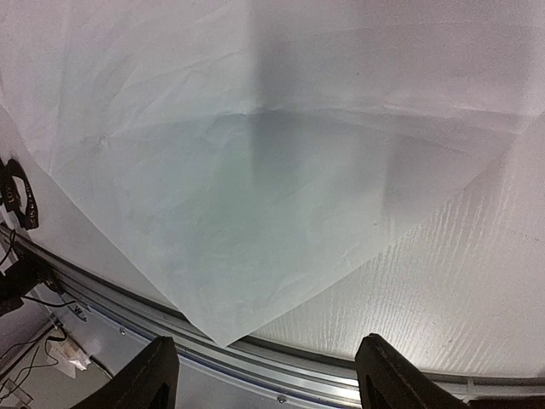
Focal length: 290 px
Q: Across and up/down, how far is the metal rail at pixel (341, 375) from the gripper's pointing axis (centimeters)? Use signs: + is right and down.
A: [6.1, 13.6]
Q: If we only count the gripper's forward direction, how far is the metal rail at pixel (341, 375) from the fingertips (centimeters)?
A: 6.6
